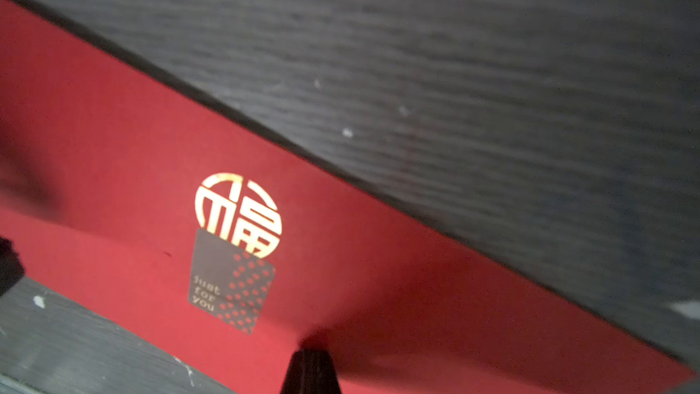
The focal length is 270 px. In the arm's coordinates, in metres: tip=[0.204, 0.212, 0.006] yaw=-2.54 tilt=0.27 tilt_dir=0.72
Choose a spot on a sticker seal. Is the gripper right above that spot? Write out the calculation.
Sticker seal: at (233, 285)
Spot straight below the gripper: (322, 364)
Gap right in the image ≈ -0.028 m
Gap up in the image ≈ 0.029 m
Image right, in the arm's axes = (cos(yaw), sin(yaw)) = (cos(-2.54), sin(-2.54)) = (-0.824, -0.566)
Image up, in the arm's axes = (-sin(yaw), cos(yaw)) = (0.566, -0.824)
Move = gap right · image right + gap up · image up = -0.028 · (-0.824, -0.566) + 0.029 · (0.566, -0.824) = (0.039, -0.008) m
Target = tip + move = (0.204, 0.212) + (0.039, -0.008) = (0.243, 0.204) m
Length of the move = √(0.039² + (-0.008)²) = 0.040 m
Lined up (within 0.02 m)? 0.040 ≥ 0.02, so no
